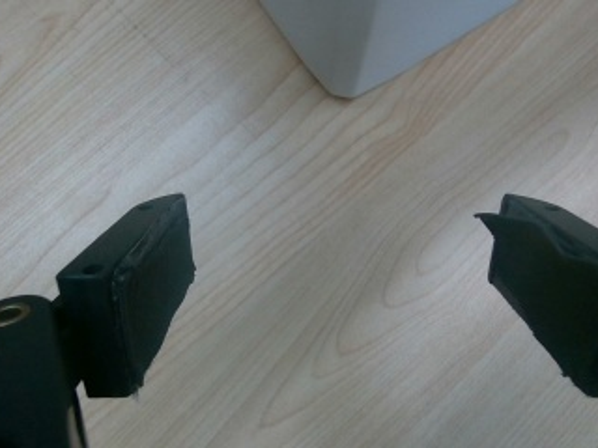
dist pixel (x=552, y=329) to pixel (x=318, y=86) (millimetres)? 162 mm.
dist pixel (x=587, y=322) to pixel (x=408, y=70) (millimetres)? 164 mm.
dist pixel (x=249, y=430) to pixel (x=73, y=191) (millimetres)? 141 mm.
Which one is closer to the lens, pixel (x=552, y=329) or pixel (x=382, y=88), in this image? Pixel (x=552, y=329).
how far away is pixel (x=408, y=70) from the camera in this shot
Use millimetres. 204 mm.
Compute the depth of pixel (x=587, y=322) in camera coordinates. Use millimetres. 71 mm.
